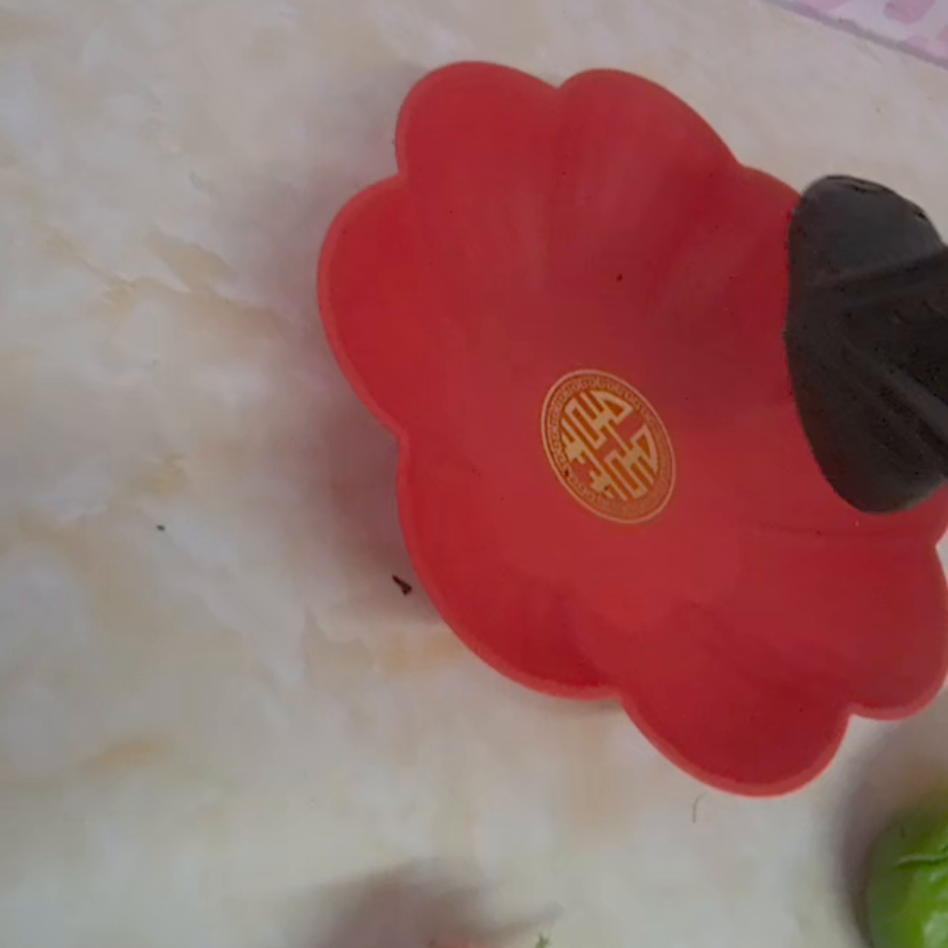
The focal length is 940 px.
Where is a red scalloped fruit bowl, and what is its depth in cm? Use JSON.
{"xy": [560, 272], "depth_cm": 37.4}
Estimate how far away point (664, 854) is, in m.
0.300
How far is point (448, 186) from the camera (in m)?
0.317
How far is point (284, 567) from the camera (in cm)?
27.6
